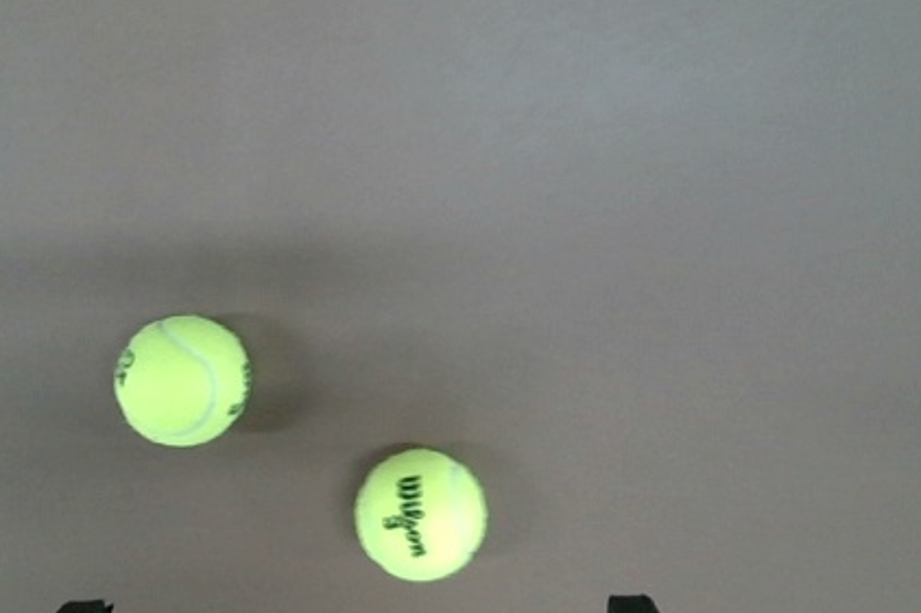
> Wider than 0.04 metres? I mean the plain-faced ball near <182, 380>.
Yes
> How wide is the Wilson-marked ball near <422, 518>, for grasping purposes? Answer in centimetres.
Somewhere near 7.0 centimetres.
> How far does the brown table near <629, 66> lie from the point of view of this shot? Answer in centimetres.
It's about 43.5 centimetres away.
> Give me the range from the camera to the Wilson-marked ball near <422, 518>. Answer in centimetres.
I'd estimate 42.5 centimetres.
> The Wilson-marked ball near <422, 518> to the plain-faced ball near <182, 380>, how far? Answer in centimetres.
They're about 13.8 centimetres apart.
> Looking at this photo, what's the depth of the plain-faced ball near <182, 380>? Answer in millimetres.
That's 415 millimetres.
